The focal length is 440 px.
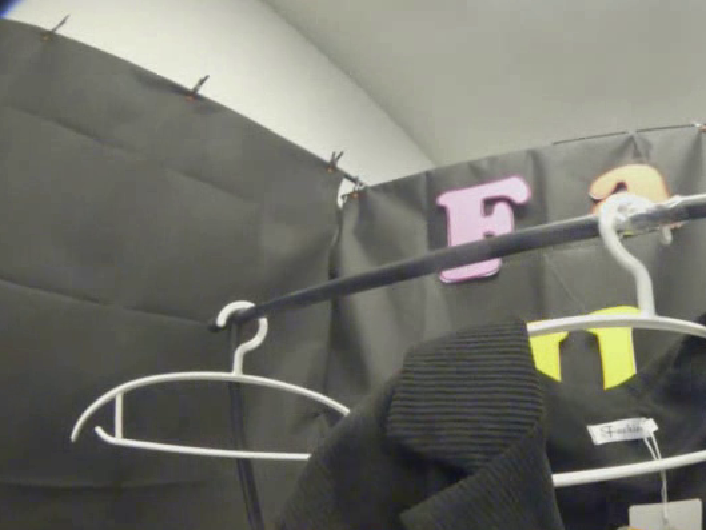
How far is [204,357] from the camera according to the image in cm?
94.3

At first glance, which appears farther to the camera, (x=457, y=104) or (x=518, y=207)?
(x=457, y=104)

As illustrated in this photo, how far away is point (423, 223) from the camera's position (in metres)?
1.283

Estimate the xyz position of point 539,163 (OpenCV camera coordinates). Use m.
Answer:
(0.524, -0.357, 1.144)

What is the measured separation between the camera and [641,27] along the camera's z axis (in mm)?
1442

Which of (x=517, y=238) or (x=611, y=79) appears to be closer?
(x=517, y=238)

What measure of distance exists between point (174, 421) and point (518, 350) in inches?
34.12

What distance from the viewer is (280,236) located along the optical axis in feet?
4.180

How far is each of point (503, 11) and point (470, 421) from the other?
2.222 meters

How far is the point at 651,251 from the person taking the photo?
81.9cm

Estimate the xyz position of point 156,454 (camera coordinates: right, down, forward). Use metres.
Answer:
(-0.456, 0.411, 0.764)

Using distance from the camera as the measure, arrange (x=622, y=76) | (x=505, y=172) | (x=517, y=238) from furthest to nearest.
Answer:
(x=622, y=76) → (x=505, y=172) → (x=517, y=238)

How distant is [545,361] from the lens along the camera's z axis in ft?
2.756

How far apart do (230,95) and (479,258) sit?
1.447 meters

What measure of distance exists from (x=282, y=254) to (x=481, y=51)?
164.4cm

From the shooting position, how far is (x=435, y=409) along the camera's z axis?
160 mm

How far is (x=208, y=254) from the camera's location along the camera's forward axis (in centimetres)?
106.2
